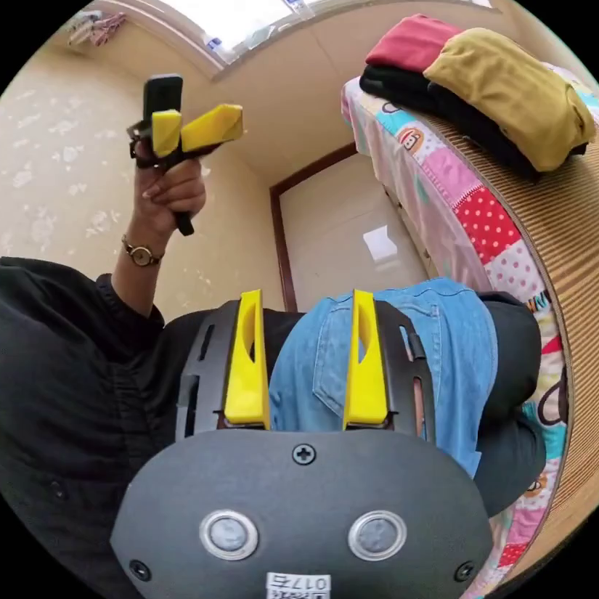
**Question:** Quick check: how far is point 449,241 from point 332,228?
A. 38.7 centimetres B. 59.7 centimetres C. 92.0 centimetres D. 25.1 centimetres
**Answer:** C

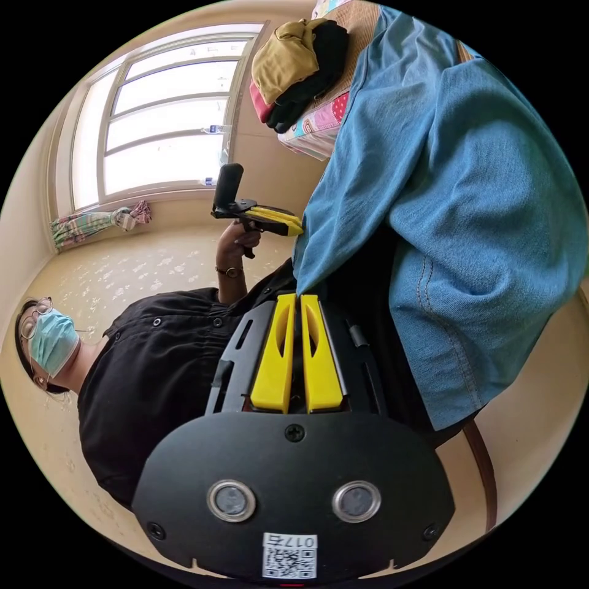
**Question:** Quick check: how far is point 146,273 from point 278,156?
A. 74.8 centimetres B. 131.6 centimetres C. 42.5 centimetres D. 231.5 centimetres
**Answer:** B

